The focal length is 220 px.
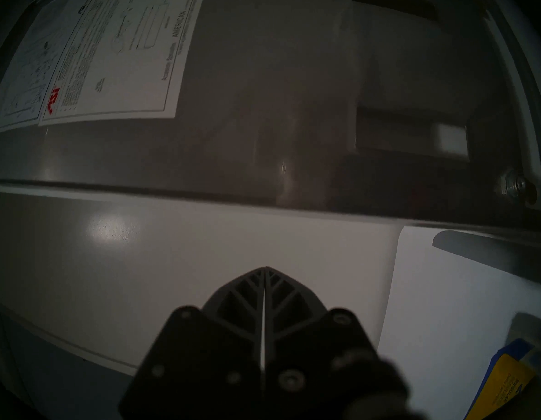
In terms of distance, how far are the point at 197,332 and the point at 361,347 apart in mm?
53

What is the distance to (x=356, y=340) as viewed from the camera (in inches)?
2.61

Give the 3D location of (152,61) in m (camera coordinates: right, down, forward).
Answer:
(-0.083, -0.106, 0.140)

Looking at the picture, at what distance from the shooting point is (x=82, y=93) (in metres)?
0.14

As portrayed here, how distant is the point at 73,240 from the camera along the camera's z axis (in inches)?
19.53

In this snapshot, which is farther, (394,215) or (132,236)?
(132,236)

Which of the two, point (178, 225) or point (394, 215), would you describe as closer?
point (394, 215)

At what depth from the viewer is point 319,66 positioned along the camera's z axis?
0.13 meters

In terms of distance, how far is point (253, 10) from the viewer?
14.1 cm

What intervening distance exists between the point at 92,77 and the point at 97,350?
2.217 ft

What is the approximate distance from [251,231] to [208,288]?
0.527 ft

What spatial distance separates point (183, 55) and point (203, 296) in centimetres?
46.1

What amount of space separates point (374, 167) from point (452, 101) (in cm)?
8.0

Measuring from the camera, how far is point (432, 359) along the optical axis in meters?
0.29

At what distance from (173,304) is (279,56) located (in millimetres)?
520

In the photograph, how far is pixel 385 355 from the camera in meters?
0.43

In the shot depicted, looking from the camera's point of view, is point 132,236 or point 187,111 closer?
point 187,111

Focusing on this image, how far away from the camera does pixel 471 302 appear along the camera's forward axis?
23.6cm

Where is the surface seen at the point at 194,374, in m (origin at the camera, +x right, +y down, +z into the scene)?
(-0.020, 0.045, 0.054)

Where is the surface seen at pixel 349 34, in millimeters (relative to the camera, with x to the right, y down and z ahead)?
(54, -120, 136)

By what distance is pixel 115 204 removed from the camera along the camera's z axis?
0.49m
